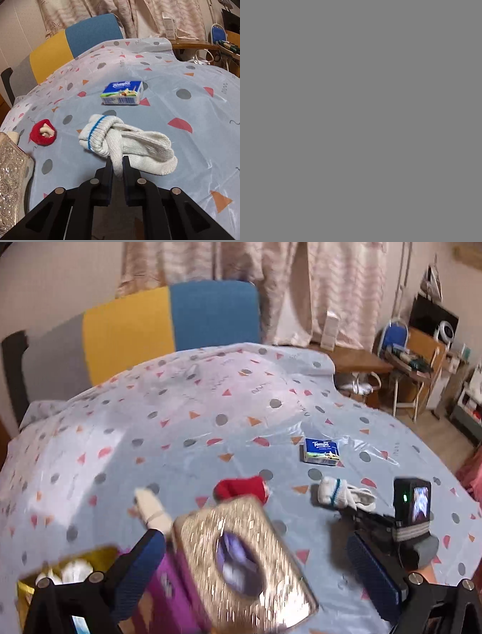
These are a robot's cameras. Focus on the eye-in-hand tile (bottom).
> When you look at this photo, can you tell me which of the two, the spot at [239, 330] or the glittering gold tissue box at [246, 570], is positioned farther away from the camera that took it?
spot at [239, 330]
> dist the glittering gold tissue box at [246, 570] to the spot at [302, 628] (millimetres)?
145
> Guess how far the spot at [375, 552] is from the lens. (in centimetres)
7.3
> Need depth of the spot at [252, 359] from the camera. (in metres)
0.729
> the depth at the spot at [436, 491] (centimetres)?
37.4
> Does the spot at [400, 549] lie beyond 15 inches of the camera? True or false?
false
